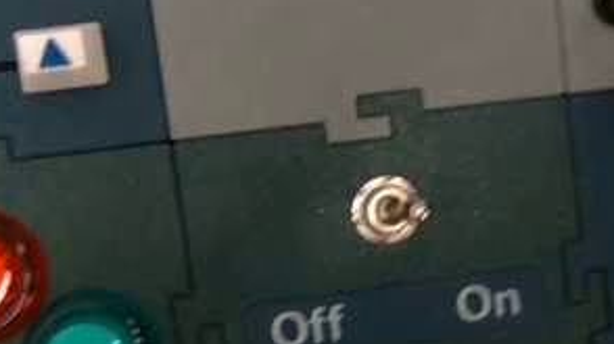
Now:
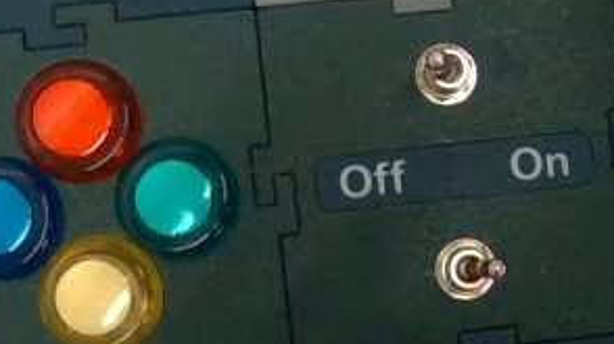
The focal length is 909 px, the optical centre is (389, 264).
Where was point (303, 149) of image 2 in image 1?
[231, 296]
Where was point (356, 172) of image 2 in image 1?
[289, 319]
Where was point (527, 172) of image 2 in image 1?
[475, 312]
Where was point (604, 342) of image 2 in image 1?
out of view
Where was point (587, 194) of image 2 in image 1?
[539, 332]
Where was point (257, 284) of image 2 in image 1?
out of view
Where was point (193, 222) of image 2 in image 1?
out of view
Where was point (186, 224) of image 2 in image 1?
out of view
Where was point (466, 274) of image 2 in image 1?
out of view
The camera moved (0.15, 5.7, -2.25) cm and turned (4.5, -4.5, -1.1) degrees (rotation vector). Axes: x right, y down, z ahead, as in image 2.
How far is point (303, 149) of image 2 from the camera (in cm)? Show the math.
Match in image 1: (231, 296)
Lens distortion: small
Corrected for the turn = (231, 296) rotated by (-4.5, 4.5, 1.1) degrees = (302, 365)
Disparity in y = 365 - 149 = 216 px
Pixels from centre = 365 - 264 = 101 px
Depth = (focal length * move down - pixels from centre * move ahead) / disparity = (909 * 5.7 - 101 * (-2.25)) / 216 = (5181.3 - (-227.25)) / 216 = 5408.55 / 216 = 25.0 cm
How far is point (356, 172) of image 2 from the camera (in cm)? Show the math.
Match in image 1: (289, 319)
Lens distortion: small
Corrected for the turn = (289, 319) rotated by (-4.5, 4.5, 1.1) degrees = (359, 389)
Disparity in y = 389 - 172 = 217 px
Pixels from centre = 389 - 264 = 125 px
Depth = (focal length * move down - pixels from centre * move ahead) / disparity = (909 * 5.7 - 125 * (-2.25)) / 217 = (5181.3 - (-281.25)) / 217 = 5462.55 / 217 = 25.2 cm
